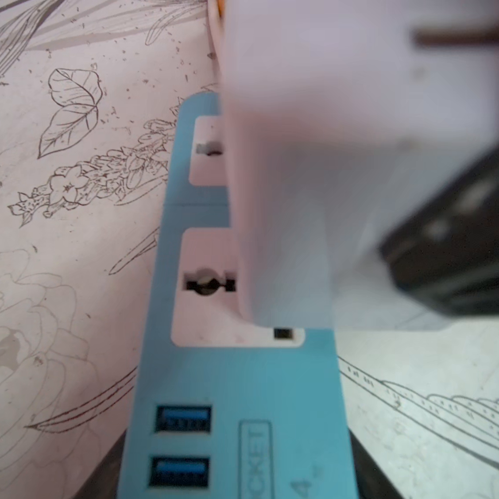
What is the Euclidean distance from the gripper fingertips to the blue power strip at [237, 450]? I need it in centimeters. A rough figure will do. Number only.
4
